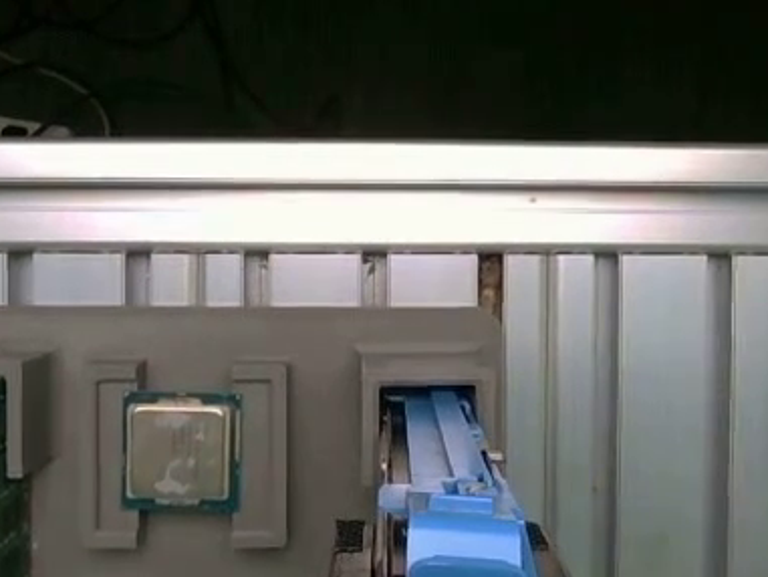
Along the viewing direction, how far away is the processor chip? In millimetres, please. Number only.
253
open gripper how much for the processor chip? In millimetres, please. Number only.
36
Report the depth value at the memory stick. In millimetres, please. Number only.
243
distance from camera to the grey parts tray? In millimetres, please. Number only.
263
